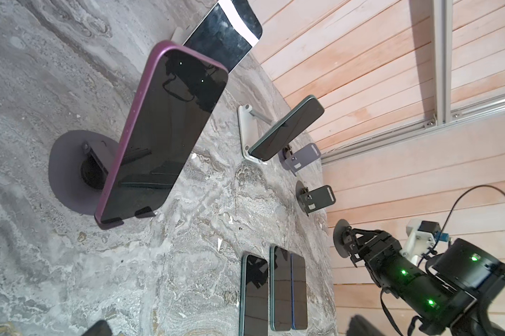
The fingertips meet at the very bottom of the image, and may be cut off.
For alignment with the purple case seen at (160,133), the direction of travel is left.
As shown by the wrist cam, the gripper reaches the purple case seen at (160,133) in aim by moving up.
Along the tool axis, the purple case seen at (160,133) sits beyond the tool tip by 12 centimetres.
